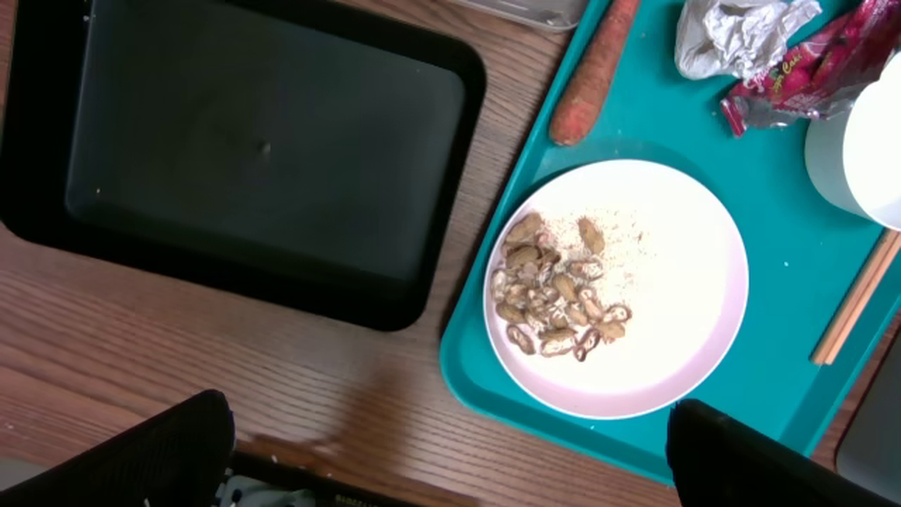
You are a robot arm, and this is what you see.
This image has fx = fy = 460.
The plate at column 673, row 258 has a width of 0.189 metres.
